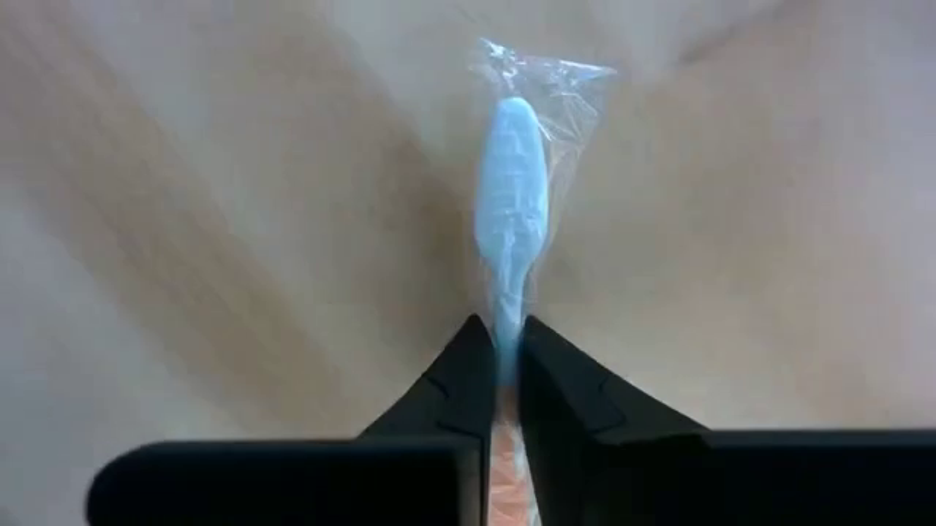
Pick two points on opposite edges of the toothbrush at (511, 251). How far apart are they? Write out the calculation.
True size ≈ 6.0 cm
Edges: (511, 98), (511, 383)
Size in the image = 383 - 98 = 285 px
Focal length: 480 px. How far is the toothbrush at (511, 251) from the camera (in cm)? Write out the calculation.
Distance = focal length · true size / size in the image = 480 · 6.0 / 285 = 10.1 cm
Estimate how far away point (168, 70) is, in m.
0.09
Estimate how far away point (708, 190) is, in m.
0.11
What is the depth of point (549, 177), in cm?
10.2
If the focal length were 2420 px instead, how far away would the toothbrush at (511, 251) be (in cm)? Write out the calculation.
Distance = focal length · true size / size in the image = 2420 · 6.0 / 285 = 50.9 cm
